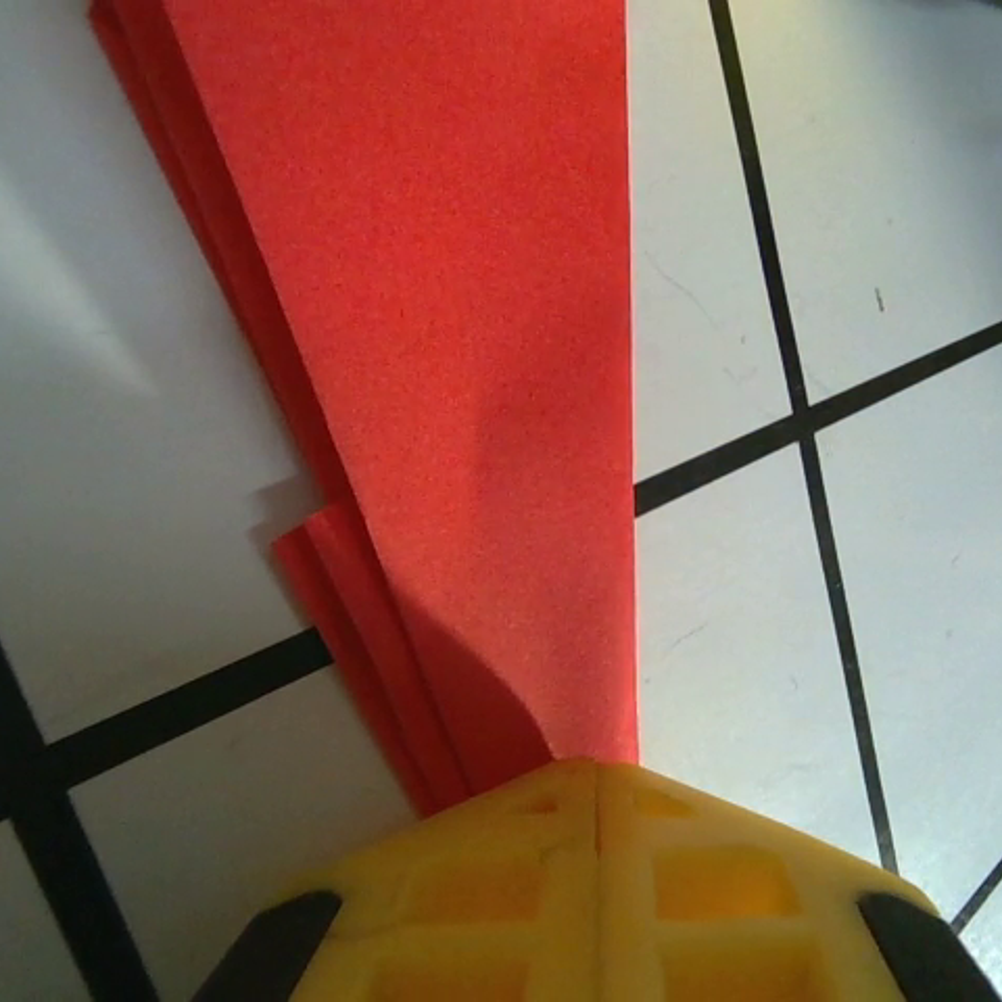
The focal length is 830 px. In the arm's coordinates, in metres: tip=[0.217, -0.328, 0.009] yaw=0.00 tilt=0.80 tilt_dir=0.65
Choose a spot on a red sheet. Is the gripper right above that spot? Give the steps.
Red sheet: at (399, 176)
Going straight down, the gripper lands at: (573, 800)
Error right in the image: about -0.025 m
Error up in the image: about 0.065 m
Image right, in the arm's axes = (cos(yaw), sin(yaw)) = (cos(0.00), sin(0.00)) = (1.000, 0.000)
Image up, in the arm's axes = (-sin(yaw), cos(yaw)) = (0.000, 1.000)
Move = error right * image right + error up * image up = -0.025 * (1.000, 0.000) + 0.065 * (0.000, 1.000) = (-0.025, 0.065) m
Target = tip + move = (0.217, -0.328) + (-0.025, 0.065) = (0.192, -0.263) m
Distance to move = sqrt((-0.025)^2 + 0.065^2) = 0.070 m
Lined up (within 0.02 m)? 0.070 >= 0.02, so no
